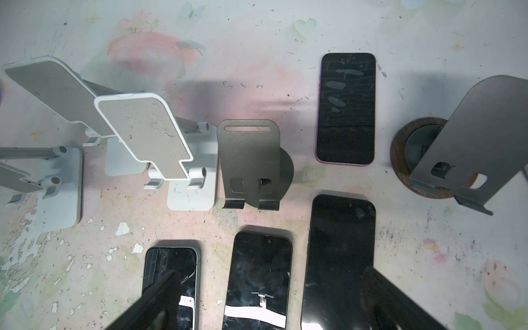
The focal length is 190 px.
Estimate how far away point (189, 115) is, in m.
0.28
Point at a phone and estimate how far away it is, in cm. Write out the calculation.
Position in the image: (347, 92)
Endpoints: (344, 163), (347, 53)
Size in the image = √((347 - 344)² + (163 - 53)²) = 110 px
True size ≈ 14.7 cm
Depth = focal length · true size / size in the image = 190 · 14.7 / 110 = 25.4 cm
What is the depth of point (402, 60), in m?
0.26
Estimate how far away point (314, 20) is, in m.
0.28
